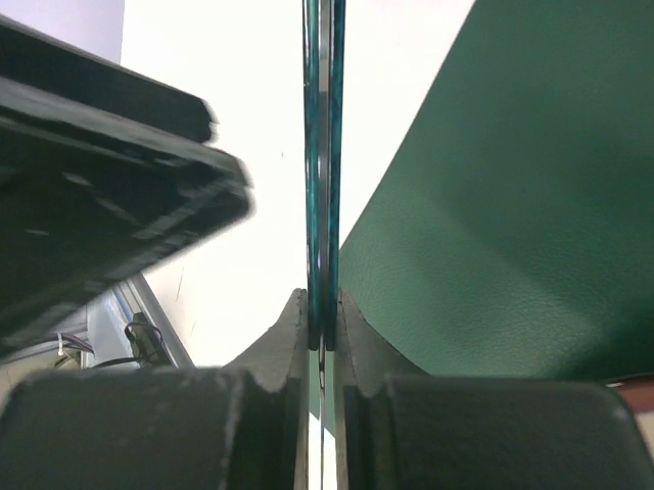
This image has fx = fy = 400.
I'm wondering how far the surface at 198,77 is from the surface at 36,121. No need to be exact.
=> The distance separating the surface at 36,121 and the surface at 198,77 is roughly 30 centimetres.
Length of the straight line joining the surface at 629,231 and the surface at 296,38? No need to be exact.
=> The direct distance between the surface at 629,231 and the surface at 296,38 works out to 20 centimetres.
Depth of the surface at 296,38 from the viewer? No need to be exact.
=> The surface at 296,38 sits 23 centimetres from the camera.
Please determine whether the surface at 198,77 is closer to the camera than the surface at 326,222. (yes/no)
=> No
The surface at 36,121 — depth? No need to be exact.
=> The camera sees the surface at 36,121 at a depth of 5 centimetres.
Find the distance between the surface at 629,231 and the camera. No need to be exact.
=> Looking through the camera, the surface at 629,231 is about 13 centimetres away.
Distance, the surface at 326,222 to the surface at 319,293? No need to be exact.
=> Taking depth into account, the surface at 326,222 and the surface at 319,293 are 2 centimetres apart.
